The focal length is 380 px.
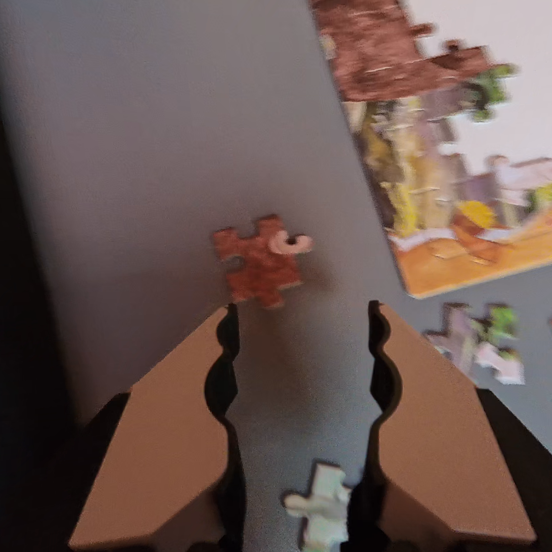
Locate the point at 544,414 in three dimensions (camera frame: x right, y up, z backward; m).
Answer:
(0.116, -0.060, -0.148)

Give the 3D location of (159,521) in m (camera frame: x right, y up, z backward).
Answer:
(-0.019, -0.041, -0.060)

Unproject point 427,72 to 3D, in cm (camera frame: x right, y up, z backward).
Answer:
(7.9, 9.9, -20.9)

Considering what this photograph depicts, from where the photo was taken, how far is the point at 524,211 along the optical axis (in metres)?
0.181

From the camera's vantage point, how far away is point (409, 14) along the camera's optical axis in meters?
0.221

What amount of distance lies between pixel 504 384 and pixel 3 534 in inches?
6.78

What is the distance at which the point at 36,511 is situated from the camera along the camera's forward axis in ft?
0.210

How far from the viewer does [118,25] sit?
223mm

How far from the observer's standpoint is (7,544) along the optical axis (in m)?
0.059

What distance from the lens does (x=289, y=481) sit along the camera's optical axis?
0.144 metres

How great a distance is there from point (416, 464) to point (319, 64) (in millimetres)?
201

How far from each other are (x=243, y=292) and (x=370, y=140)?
0.318ft

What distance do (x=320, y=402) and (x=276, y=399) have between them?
18 mm

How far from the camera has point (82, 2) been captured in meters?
0.229

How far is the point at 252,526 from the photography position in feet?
0.454

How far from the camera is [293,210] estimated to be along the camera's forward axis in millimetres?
186
